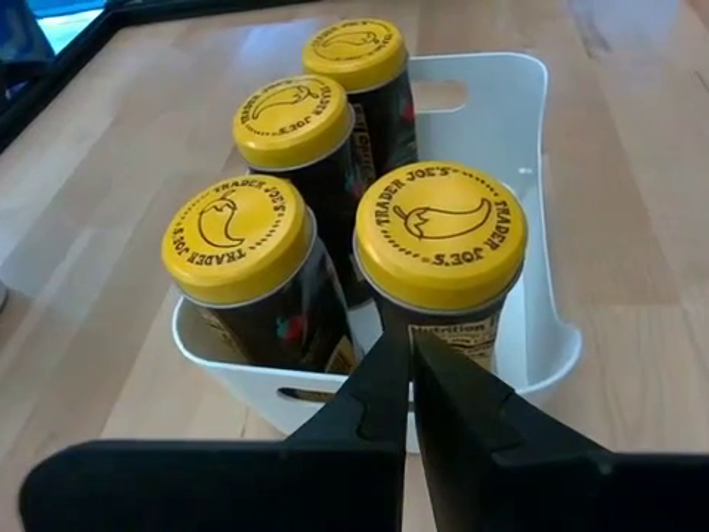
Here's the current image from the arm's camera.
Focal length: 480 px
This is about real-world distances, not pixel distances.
The vector from the spot at <665, 399> to the spot at <148, 318> has a length of 0.270 m.
Measured in 3D, the distance from the spot at <702, 312> to the spot at <192, 43> is 0.541 m.
The spot at <488, 305> sits 0.130 m from the camera.
The range from the camera to the spot at <49, 376> is 0.267 m.
Checking the spot at <702, 312> against the spot at <192, 43>, the one with less depth is the spot at <702, 312>.
The image puts the spot at <148, 318> at a depth of 0.283 m.
